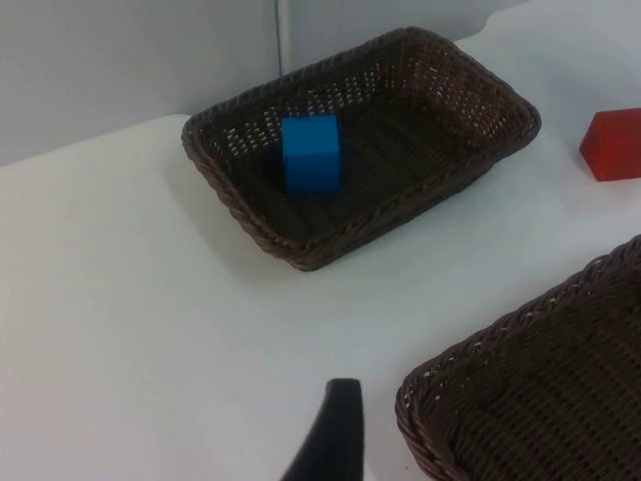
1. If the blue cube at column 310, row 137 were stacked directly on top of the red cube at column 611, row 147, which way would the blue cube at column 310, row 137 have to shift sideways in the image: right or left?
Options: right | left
right
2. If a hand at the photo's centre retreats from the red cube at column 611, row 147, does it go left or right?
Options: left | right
left
